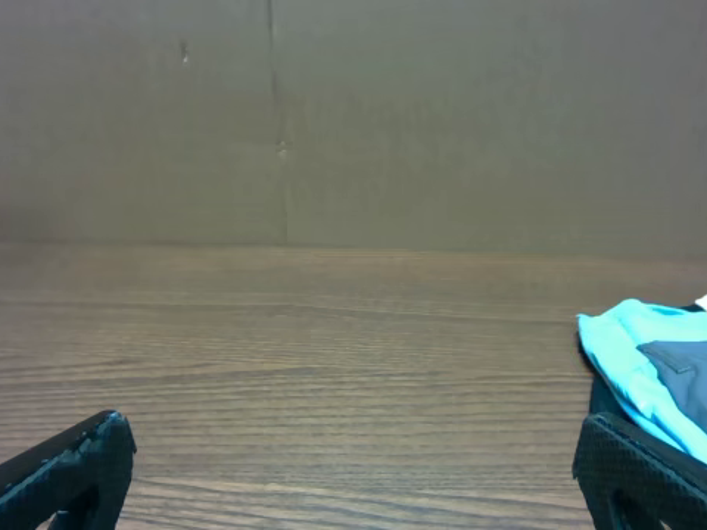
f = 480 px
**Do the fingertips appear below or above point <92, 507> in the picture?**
above

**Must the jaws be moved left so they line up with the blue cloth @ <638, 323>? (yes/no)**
no

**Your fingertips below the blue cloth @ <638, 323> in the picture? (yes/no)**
yes

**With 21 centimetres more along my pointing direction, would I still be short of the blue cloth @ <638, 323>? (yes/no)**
yes

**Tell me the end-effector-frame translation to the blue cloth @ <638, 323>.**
26.4 centimetres to the right, 16.4 centimetres down, 31.1 centimetres forward

